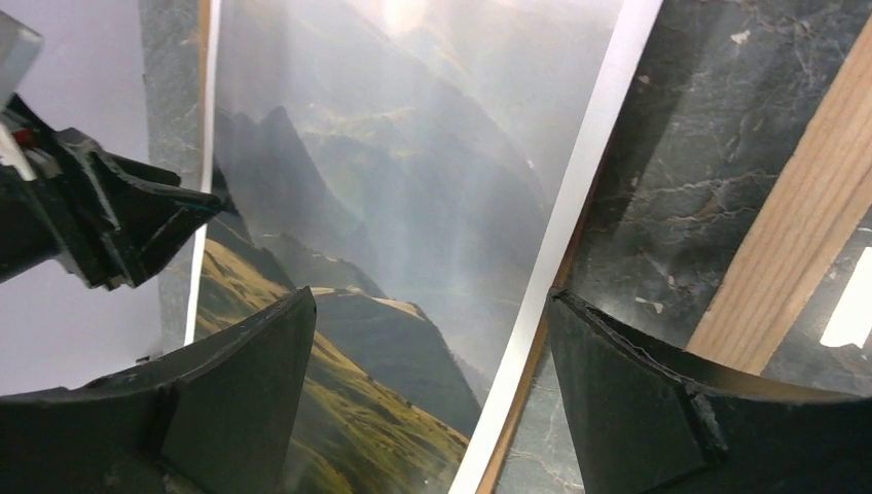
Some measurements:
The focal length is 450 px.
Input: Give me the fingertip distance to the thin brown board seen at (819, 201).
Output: Around 107 mm
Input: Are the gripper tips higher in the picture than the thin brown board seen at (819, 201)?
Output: No
